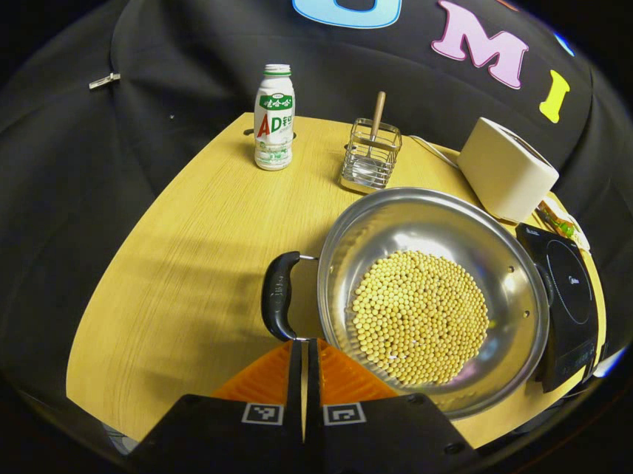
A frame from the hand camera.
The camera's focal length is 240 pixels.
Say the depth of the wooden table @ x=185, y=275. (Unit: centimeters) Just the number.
23.5
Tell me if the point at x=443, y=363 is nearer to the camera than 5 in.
no
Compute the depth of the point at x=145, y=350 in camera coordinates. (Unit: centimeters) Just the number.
16.6
